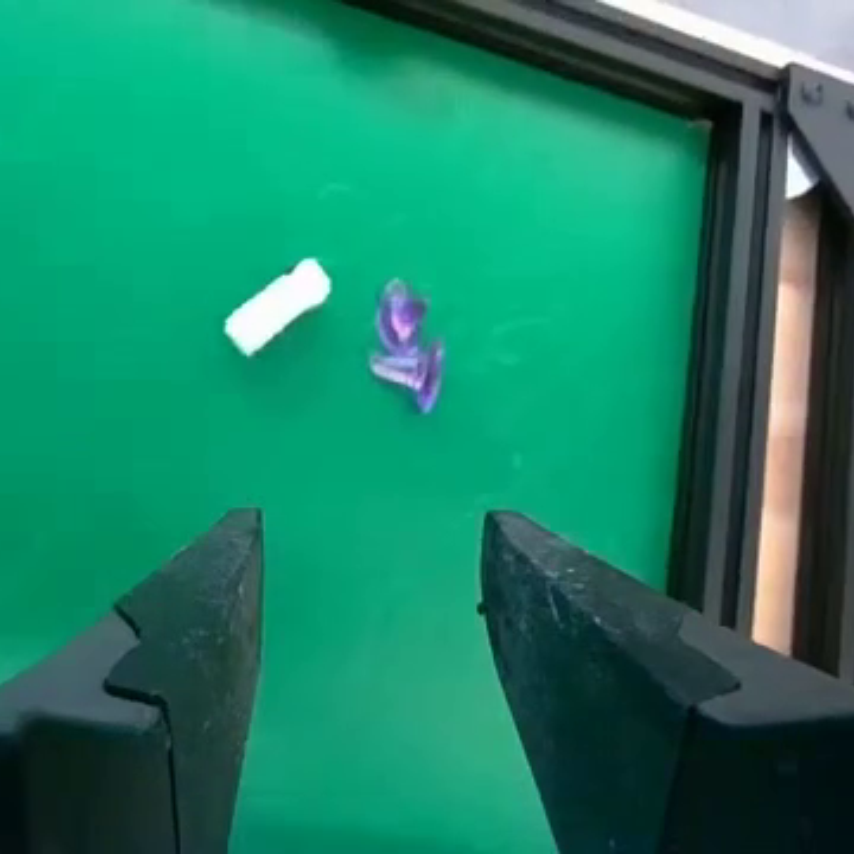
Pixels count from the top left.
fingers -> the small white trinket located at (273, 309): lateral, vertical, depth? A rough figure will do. Estimate: 25 millimetres to the left, 6 millimetres up and 131 millimetres forward.
